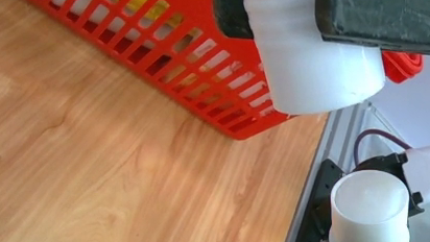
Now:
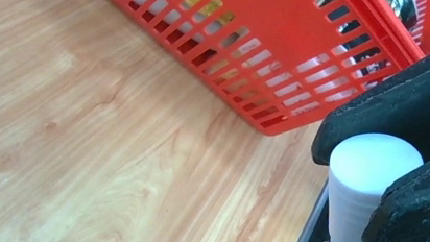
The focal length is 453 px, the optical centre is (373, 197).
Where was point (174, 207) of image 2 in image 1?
[145, 229]
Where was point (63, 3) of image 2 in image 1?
out of view
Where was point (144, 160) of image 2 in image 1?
[106, 183]
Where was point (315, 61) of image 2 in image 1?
hidden
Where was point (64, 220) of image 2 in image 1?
out of view
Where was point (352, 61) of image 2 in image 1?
hidden
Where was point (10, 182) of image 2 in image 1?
out of view
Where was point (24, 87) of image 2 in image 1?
out of view
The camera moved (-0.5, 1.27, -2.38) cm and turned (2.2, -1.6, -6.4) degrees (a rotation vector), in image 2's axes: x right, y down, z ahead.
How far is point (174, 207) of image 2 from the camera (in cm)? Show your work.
In image 1: (145, 229)
Lens distortion: small
With the camera's turn undone = (145, 229) rotated by (-2.2, 1.6, 6.4) degrees = (157, 221)
Shift in x = 157 − 174 = -17 px
Pixels from centre = 157 − 373 = -216 px
Depth = (focal length × move right − pixels from centre × move ahead) ÷ shift = (453 × (-0.5) − (-216) × (-2.38)) ÷ (-17) = (-226.5 − 514.08) ÷ (-17) = -740.58 ÷ (-17) = 43.6 cm
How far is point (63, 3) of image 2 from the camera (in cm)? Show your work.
In image 1: out of view, so can't triangulate
Depth by eye ≈ 40.2 cm
